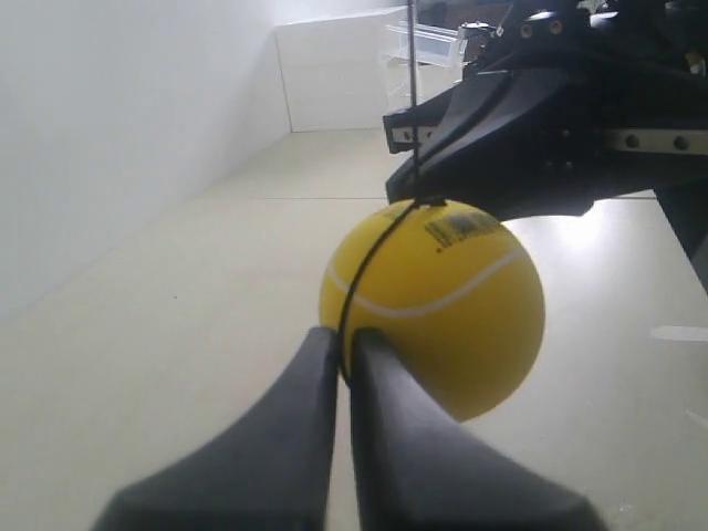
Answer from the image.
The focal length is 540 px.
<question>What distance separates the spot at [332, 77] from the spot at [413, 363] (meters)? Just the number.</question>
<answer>1.08</answer>
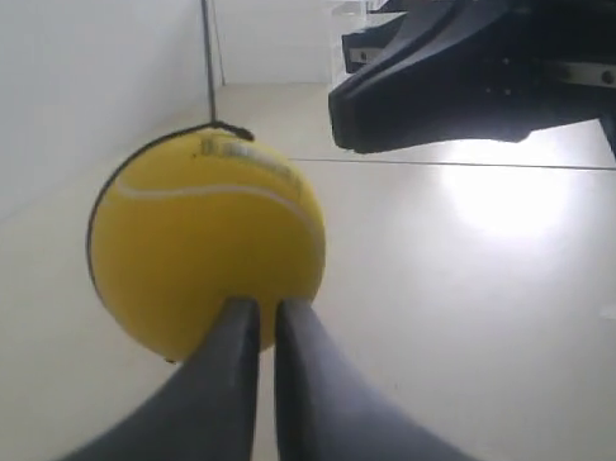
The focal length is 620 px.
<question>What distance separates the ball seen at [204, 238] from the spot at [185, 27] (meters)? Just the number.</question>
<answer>1.03</answer>
